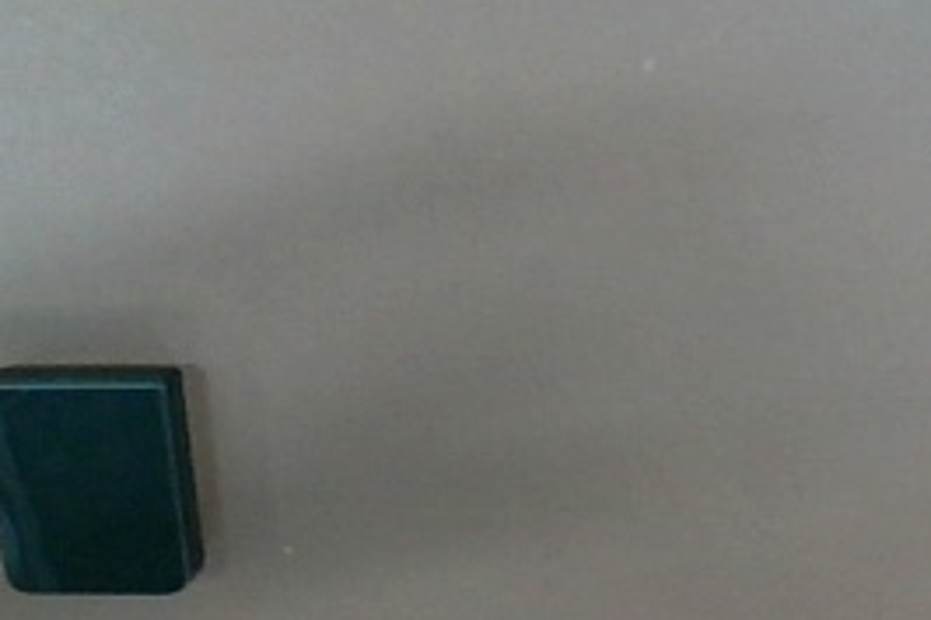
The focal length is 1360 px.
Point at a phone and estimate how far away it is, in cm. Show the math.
Position in the image: (89, 474)
Edges: (81, 364), (95, 595)
Span in pixels = sqrt((95 - 81)^2 + (595 - 364)^2) = 231 px
True span: about 8.6 cm
Depth = focal length * true span / span in pixels = 1360 * 8.6 / 231 = 50.6 cm
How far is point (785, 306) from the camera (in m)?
0.463
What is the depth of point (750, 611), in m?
0.496
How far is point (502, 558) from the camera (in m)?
0.498
